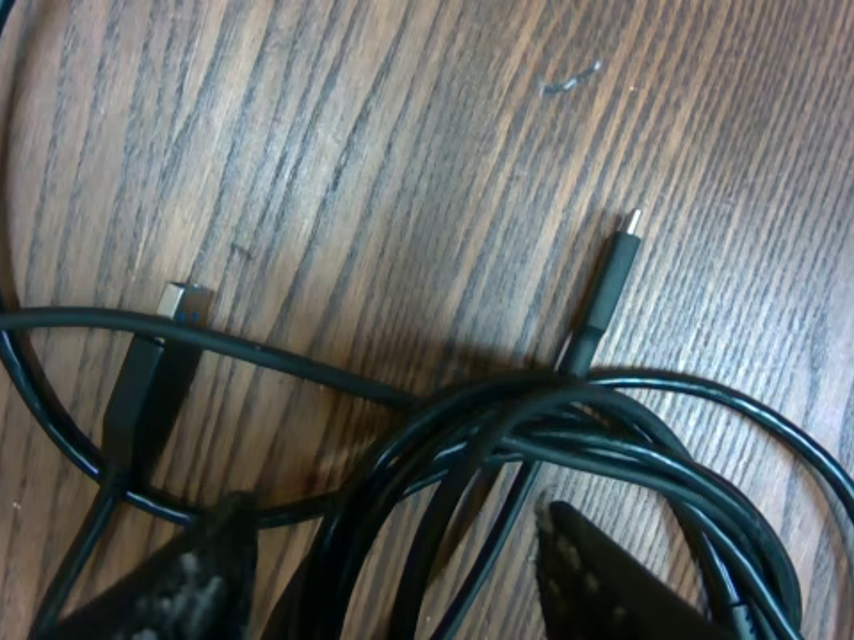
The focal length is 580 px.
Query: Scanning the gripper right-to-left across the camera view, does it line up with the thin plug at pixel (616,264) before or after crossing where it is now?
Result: before
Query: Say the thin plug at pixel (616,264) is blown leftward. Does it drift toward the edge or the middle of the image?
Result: the middle
